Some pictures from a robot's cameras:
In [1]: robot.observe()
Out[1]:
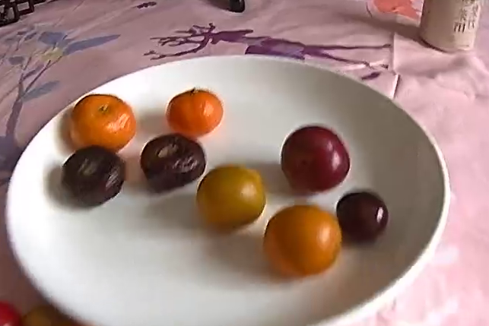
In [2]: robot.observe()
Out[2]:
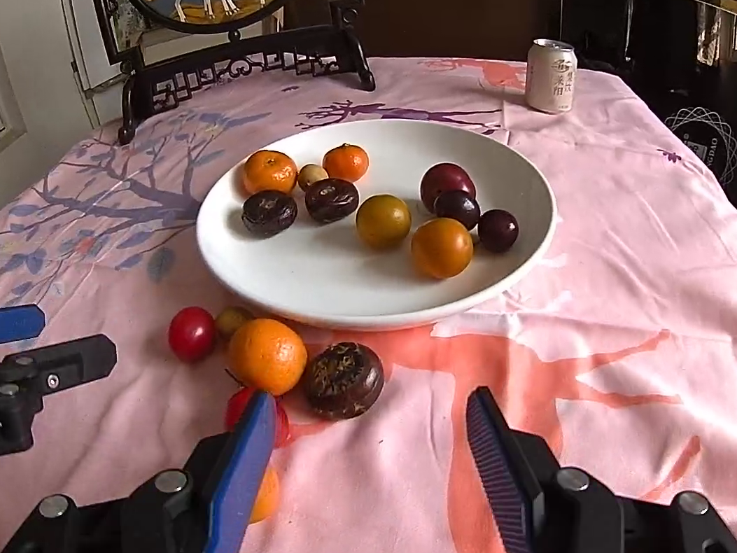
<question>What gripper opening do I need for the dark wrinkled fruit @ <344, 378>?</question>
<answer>4.1 centimeters.</answer>
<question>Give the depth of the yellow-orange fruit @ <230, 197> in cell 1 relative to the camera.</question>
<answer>23.9 centimeters.</answer>
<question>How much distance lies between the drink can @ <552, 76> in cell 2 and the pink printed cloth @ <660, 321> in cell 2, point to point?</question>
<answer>36.1 centimeters.</answer>
